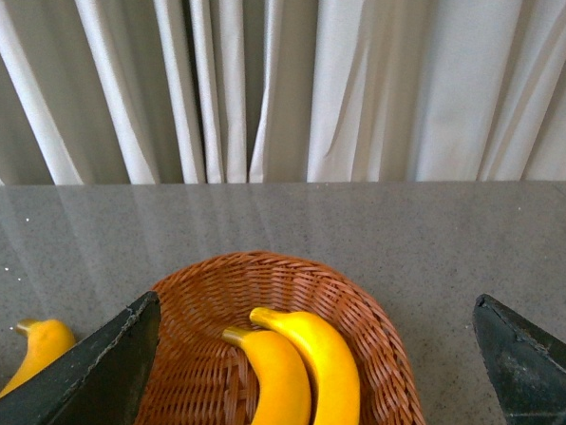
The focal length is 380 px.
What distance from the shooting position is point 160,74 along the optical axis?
0.566 m

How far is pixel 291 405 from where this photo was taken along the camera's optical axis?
253 mm

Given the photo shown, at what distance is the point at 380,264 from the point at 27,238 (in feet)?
1.567

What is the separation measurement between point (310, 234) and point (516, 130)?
0.352 meters

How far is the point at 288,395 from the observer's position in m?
0.260

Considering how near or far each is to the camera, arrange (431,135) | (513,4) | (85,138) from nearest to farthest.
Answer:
(513,4) → (431,135) → (85,138)

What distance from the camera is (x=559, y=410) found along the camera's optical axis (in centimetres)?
7.1

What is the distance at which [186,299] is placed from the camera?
0.348 m

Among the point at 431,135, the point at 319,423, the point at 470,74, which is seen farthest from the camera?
the point at 431,135

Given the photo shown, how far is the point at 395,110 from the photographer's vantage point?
56.5cm

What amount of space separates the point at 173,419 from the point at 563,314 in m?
0.388

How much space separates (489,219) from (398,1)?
317 millimetres

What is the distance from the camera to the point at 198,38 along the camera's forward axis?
1.641 feet

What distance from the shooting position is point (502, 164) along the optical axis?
0.601m

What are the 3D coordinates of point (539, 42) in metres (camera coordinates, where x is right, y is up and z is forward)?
(0.330, 0.218, 0.482)

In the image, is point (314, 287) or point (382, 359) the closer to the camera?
point (382, 359)

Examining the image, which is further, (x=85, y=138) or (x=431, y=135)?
(x=85, y=138)

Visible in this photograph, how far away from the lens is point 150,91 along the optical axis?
0.584 m

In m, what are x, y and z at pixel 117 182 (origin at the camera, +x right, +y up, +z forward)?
(-0.296, 0.054, 0.677)

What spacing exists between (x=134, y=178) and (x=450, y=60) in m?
0.519

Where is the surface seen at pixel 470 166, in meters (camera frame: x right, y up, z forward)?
(0.298, 0.072, 0.597)

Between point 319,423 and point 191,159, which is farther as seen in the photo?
point 191,159

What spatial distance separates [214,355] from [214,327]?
3.0 centimetres
